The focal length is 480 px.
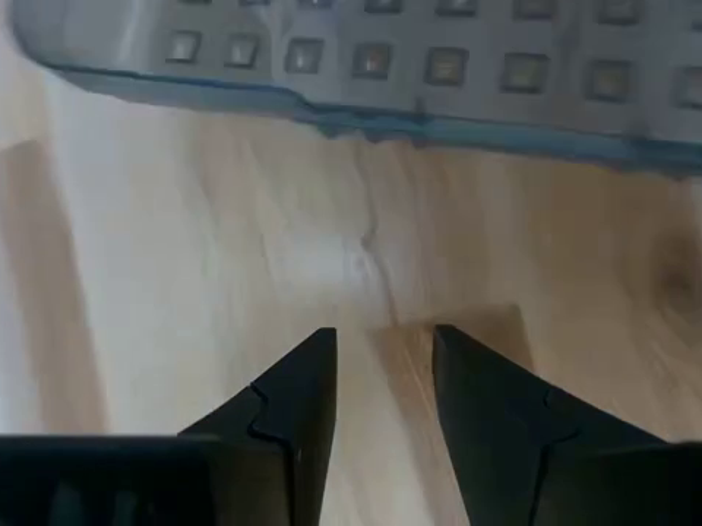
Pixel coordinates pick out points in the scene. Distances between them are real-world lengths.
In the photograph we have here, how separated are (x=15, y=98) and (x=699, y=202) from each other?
20.7 centimetres

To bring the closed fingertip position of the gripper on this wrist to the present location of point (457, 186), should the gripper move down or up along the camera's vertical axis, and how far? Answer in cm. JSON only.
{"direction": "up", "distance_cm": 4.0}

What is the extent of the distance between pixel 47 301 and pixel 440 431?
0.440 ft

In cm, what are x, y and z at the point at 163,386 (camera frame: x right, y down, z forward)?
(-5.9, 3.9, 14.7)

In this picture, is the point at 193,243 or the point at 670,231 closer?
the point at 670,231

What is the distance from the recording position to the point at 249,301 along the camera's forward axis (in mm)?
139

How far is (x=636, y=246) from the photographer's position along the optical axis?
11.5 cm

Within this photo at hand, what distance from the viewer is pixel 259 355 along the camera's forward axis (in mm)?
139

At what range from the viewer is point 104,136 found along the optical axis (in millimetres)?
151

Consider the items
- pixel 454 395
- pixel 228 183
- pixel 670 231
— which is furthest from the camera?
pixel 228 183

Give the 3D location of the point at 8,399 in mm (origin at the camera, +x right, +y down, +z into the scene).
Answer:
(-120, 48, 162)

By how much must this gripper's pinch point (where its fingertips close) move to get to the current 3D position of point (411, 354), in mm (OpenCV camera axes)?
(8, 5, 19)

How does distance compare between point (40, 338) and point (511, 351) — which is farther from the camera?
point (40, 338)

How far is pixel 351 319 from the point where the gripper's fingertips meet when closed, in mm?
25

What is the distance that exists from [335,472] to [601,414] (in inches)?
3.45

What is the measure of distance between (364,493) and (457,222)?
0.079m

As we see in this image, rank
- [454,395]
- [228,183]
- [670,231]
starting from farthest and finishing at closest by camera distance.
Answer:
[228,183], [670,231], [454,395]

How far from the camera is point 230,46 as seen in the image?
130 mm

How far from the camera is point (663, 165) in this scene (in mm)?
113

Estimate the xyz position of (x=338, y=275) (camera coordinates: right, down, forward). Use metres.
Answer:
(-0.004, 0.004, 0.133)

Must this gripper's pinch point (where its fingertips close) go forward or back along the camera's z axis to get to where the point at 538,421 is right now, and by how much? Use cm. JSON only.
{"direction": "back", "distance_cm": 4.6}

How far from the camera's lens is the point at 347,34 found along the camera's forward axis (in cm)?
12.3

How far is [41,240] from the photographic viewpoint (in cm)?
15.7

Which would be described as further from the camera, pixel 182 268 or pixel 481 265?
pixel 182 268

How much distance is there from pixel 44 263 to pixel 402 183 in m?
0.123

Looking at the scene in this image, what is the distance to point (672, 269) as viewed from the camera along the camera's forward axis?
11.3 cm

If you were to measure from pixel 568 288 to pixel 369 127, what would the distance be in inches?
2.61
